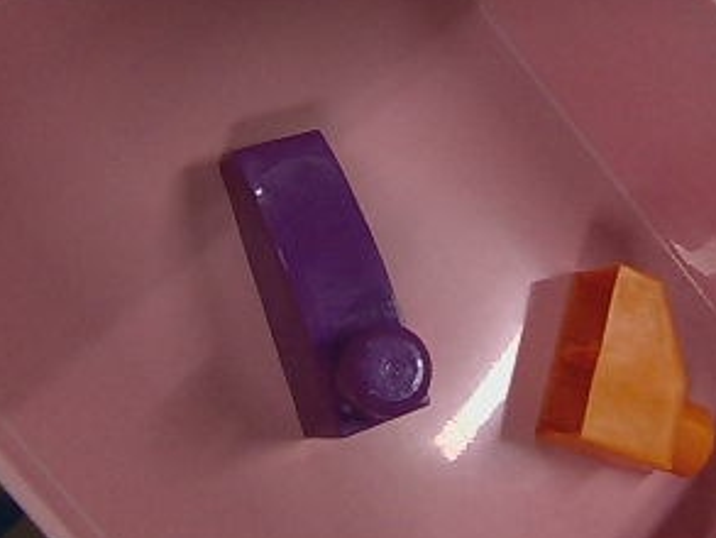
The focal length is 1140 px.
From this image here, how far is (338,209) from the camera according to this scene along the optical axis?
0.360 meters

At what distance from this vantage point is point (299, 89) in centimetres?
39.3

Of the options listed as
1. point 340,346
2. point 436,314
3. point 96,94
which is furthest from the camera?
point 436,314

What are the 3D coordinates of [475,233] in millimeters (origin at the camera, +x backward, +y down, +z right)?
(-409, -13, 42)

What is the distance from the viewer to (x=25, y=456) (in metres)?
0.352

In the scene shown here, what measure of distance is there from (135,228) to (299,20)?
9.2cm

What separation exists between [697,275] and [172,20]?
21.9 centimetres

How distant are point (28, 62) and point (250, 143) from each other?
7.4 cm

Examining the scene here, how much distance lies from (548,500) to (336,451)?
0.261 ft

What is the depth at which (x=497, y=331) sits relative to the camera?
40.6 cm

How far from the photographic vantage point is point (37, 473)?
13.90 inches

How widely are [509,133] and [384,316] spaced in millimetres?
107

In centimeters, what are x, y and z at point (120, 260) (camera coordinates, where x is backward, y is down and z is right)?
(-36.8, -0.3, -7.4)

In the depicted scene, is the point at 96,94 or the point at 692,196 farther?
the point at 692,196

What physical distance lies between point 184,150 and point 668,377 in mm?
181

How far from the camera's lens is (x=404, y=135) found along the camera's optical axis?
40.4cm

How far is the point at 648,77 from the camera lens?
0.385m

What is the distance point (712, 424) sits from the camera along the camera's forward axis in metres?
0.400

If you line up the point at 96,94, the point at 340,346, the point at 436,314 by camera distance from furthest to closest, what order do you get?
the point at 436,314 → the point at 96,94 → the point at 340,346

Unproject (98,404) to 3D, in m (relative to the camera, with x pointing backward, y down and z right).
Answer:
(-0.361, 0.041, -0.078)

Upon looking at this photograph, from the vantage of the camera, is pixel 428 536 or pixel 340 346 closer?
pixel 340 346

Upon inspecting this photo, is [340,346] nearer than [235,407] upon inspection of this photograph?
Yes

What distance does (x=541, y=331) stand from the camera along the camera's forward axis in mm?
412
